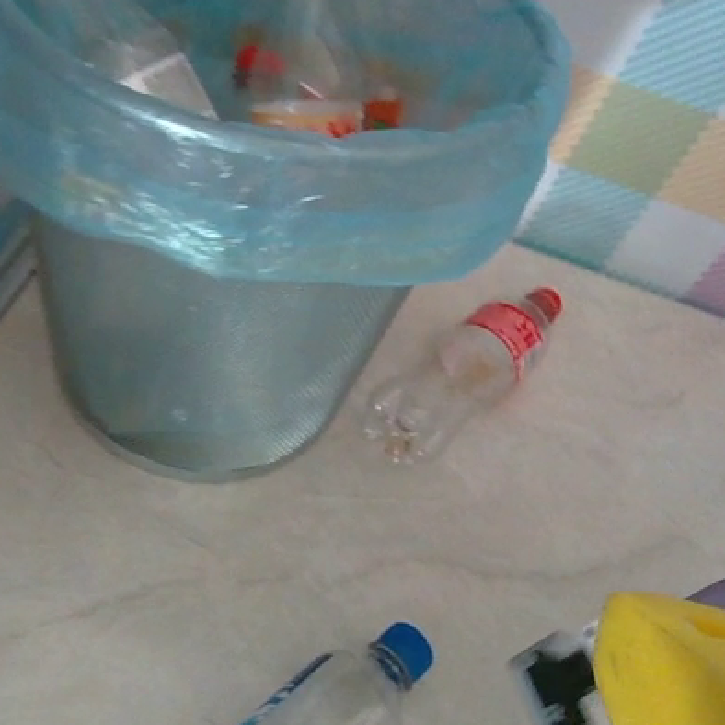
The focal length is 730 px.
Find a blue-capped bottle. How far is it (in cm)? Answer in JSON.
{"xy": [330, 722], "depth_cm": 36.0}
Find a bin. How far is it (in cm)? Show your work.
Pixel: (229, 267)
Opposite edges: (21, 196), (527, 196)
Span in pixels = 527 - 21 = 506 px
Actual span ≈ 20.9 cm
Depth = focal length * actual span / span in pixels = 730 * 20.9 / 506 = 30.2 cm
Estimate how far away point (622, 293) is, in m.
0.686
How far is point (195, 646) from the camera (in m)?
0.409
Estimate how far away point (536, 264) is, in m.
0.687
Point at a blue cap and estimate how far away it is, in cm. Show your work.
Pixel: (400, 639)
Opposite edges: (390, 627), (427, 669)
Span in pixels = sqrt((427 - 390)^2 + (669 - 627)^2) = 56 px
Actual span ≈ 2.9 cm
Depth = focal length * actual span / span in pixels = 730 * 2.9 / 56 = 37.8 cm
